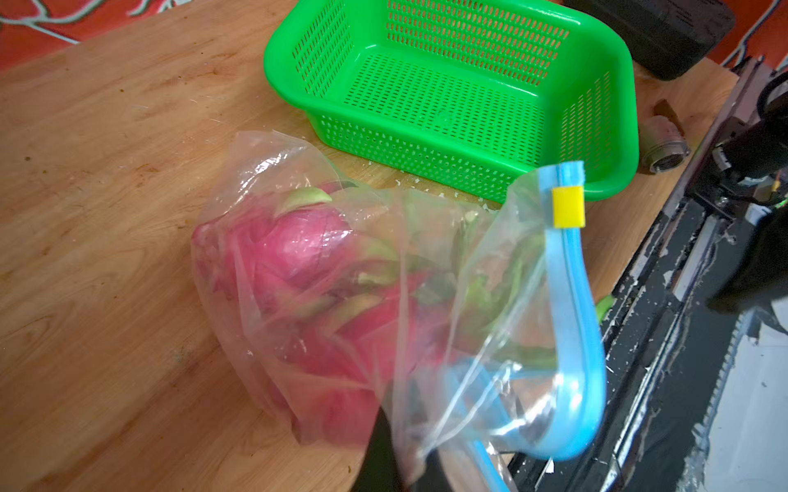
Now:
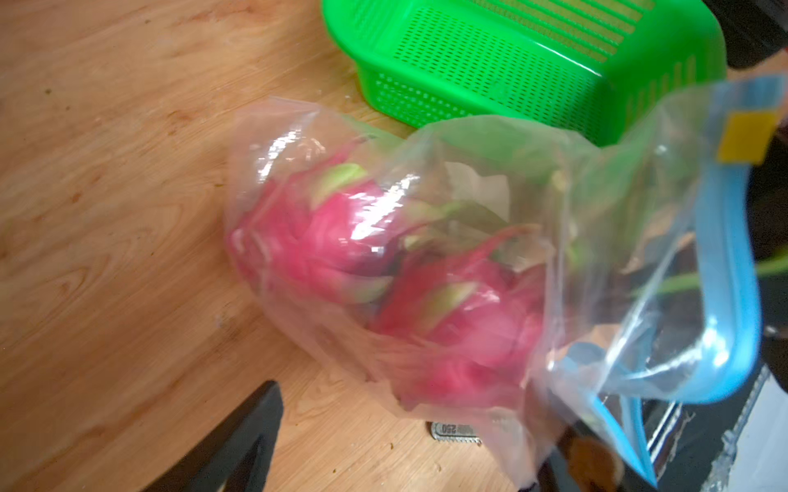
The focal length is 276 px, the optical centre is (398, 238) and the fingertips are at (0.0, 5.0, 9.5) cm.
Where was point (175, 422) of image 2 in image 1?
[128, 463]
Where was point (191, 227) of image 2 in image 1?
[154, 267]
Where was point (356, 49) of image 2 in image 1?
[299, 99]
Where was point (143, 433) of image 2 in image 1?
[96, 478]
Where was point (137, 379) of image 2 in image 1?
[93, 421]
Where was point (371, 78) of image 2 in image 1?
[317, 119]
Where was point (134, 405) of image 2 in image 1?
[88, 448]
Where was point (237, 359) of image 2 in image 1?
[193, 393]
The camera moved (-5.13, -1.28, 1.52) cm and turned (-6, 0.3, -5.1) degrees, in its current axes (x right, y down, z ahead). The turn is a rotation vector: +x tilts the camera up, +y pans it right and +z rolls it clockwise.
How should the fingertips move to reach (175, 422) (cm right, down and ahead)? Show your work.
In image 1: (128, 463)
Lens distortion: small
With the camera's turn undone = (128, 463) rotated by (6, -0.3, 5.1) degrees = (128, 397)
Disparity in x = 128 - 175 = -47 px
Pixels from centre = 128 - 398 = -270 px
Depth = (focal length × move right - pixels from centre × move ahead) / disparity = (276 × (-5.13) - (-270) × 1.52) / (-47) = (-1415.88 - (-410.4)) / (-47) = -1005.48 / (-47) = 21.4 cm
Right of the camera ≈ -17.4 cm
Down from the camera ≈ 13.4 cm
From the fingertips = (right, down, depth) - fingertips = (-17.4, 13.4, 21.4) - (0.0, 5.0, 9.5) = (-17.4, 8.4, 11.9) cm
Is that point where the fingertips would close? no
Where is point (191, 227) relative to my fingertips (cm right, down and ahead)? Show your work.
In image 1: (154, 267)
Lens distortion: small
With the camera's turn undone = (154, 267) rotated by (6, -0.3, 5.1) degrees = (151, 216)
Disparity in x = 151 - 191 = -40 px
Pixels from centre = 151 - 398 = -247 px
Depth = (focal length × move right - pixels from centre × move ahead) / disparity = (276 × (-5.13) - (-247) × 1.52) / (-40) = (-1415.88 - (-375.44)) / (-40) = -1040.44 / (-40) = 26.0 cm
Right of the camera = (x - centre x) × depth / focal length = (191 - 398) × 26.0 / 276 = -19.5 cm
Down from the camera = (y - centre y) × depth / focal length = (227 - 238) × 26.0 / 276 = -1.0 cm
From the fingertips = (right, down, depth) - fingertips = (-19.5, -1.0, 26.0) - (0.0, 5.0, 9.5) = (-19.5, -6.0, 16.5) cm
Is that point where the fingertips would close? no
